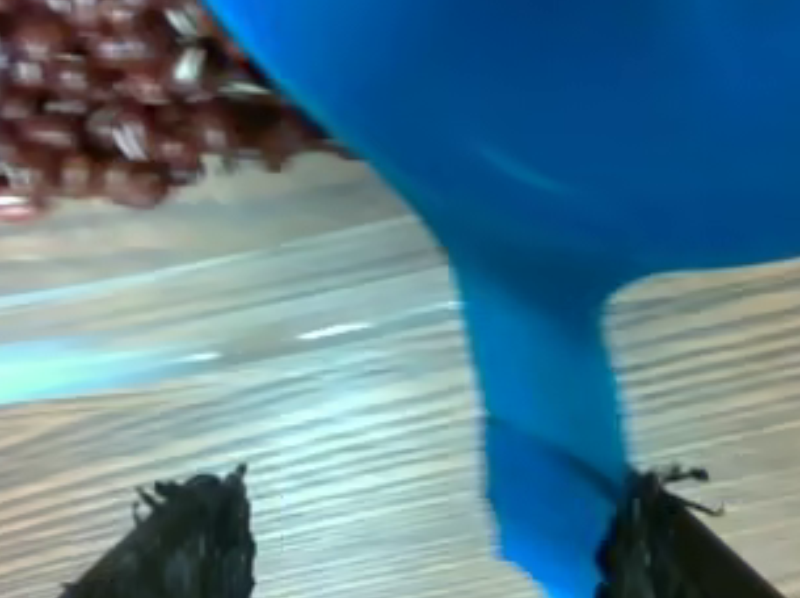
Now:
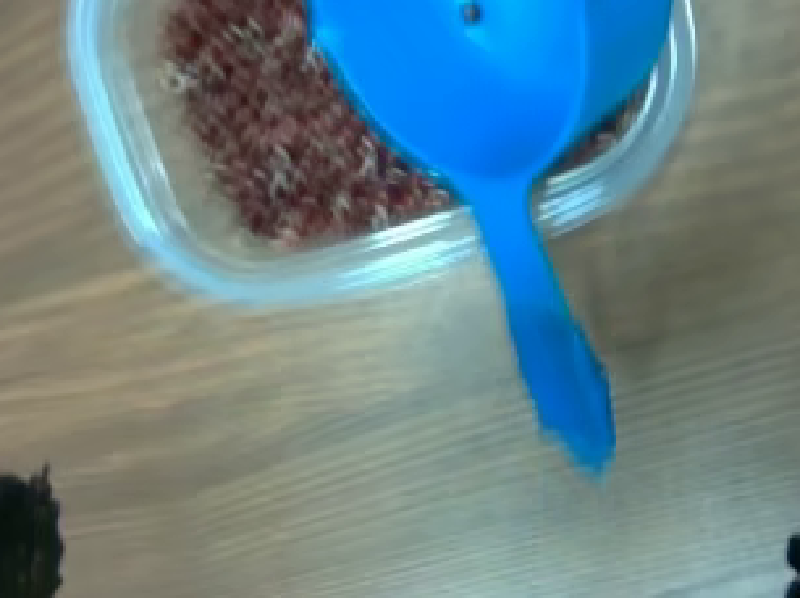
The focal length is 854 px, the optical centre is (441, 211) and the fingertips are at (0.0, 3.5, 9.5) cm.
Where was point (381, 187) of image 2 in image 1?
[208, 115]
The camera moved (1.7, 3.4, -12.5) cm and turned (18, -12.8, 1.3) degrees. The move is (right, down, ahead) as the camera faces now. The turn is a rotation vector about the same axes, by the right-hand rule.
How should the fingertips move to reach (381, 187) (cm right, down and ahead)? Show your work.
Match in image 1: (208, 115)
Lens distortion: small
Without the rotation = (208, 115) rotated by (-18, 12.8, -1.3) degrees = (405, 389)
Shift in y = 389 - 187 = 202 px
Pixels from centre = 389 - 211 = 178 px
Depth = (focal length * move down - pixels from centre * move ahead) / shift = (854 * 3.4 - 178 * (-12.5)) / 202 = (2903.6 - (-2225)) / 202 = 5128.6 / 202 = 25.4 cm
Right of the camera = (x - centre x) * depth / focal length = (381 - 441) * 25.4 / 854 = -1.8 cm
Down from the camera = (y - centre y) * depth / focal length = (187 - 211) * 25.4 / 854 = -0.7 cm
From the fingertips = (right, down, depth) - fingertips = (-1.8, -0.7, 25.4) - (0.0, 3.5, 9.5) = (-1.8, -4.2, 15.9) cm
Between the fingers? no
